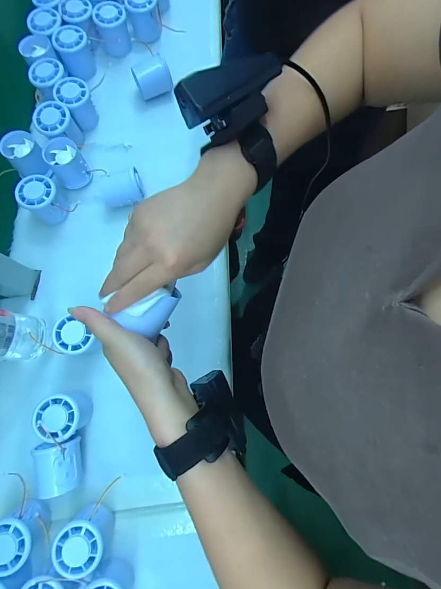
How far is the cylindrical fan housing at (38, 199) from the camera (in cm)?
45.8
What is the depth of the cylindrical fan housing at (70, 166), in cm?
47.8
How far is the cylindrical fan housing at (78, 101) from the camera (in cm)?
49.8
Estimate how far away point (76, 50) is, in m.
0.502
